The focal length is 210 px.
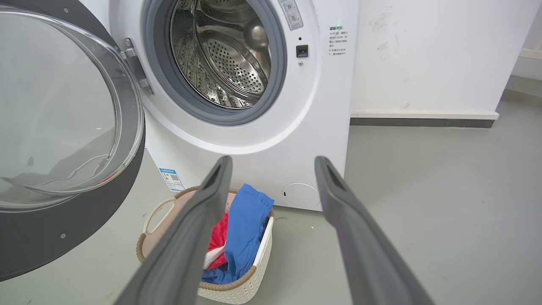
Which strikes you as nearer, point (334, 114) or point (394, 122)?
point (334, 114)

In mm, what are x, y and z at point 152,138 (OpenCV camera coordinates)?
(-354, -38, 630)

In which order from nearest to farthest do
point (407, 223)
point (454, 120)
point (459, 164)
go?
point (407, 223)
point (459, 164)
point (454, 120)

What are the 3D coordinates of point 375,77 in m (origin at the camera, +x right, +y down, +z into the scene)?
(0.461, -0.318, 0.907)

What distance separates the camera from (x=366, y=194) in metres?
0.70

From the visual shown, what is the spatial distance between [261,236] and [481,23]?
103.7 centimetres

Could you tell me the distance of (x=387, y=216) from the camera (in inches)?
24.53

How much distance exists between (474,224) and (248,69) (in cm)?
87.6

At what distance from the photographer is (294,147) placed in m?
0.51

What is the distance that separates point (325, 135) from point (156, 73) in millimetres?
441

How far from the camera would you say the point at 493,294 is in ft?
1.39

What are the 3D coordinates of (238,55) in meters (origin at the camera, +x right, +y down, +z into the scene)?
(-0.120, -0.361, 0.792)

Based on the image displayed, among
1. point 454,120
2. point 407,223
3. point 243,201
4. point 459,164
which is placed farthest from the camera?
point 454,120

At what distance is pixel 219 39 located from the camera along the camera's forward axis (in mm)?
772

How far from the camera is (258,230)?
45.6cm

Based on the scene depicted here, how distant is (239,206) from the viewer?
1.620ft

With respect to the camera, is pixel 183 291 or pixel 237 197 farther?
pixel 237 197

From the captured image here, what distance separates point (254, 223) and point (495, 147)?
1.00 meters

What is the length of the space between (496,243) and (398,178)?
0.30 metres

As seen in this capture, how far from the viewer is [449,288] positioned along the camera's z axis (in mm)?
451

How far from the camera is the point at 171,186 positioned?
0.76m

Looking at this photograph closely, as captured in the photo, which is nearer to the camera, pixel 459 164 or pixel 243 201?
pixel 243 201

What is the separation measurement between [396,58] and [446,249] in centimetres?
71.1
